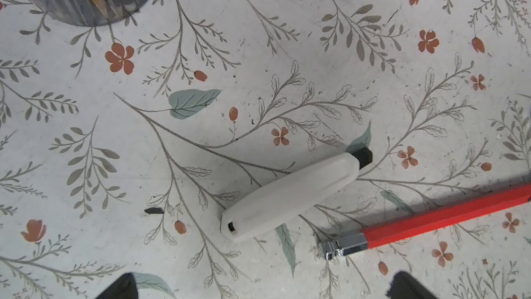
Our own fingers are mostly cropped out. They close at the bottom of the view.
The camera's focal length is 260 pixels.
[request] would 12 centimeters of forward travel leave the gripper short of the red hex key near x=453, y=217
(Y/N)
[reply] N
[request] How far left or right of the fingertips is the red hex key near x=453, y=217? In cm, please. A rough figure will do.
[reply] 12 centimeters right
